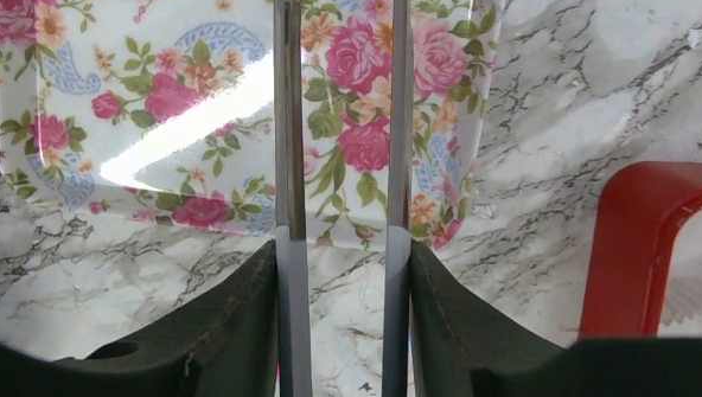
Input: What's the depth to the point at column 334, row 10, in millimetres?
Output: 223 mm
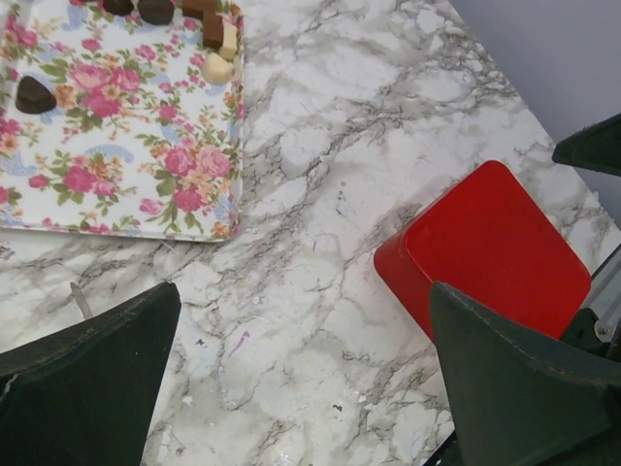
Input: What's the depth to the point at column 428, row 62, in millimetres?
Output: 593 mm
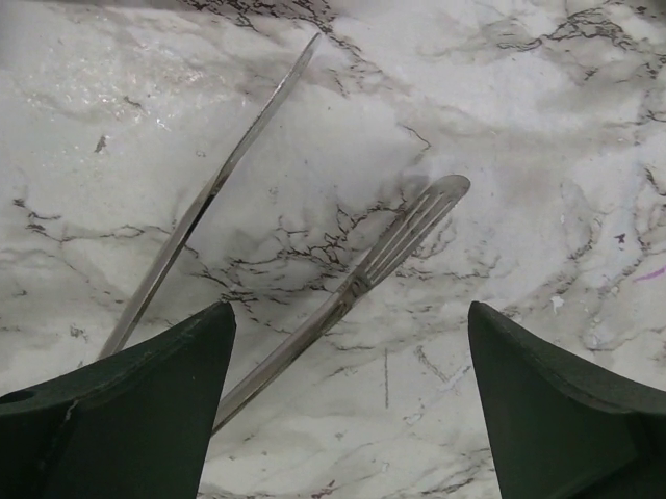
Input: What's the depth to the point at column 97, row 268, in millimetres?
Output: 183 mm
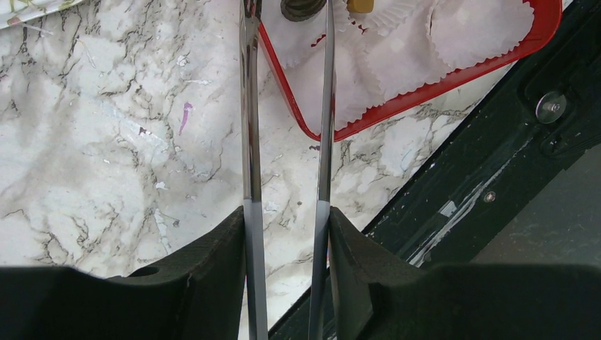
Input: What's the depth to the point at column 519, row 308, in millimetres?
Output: 31 mm
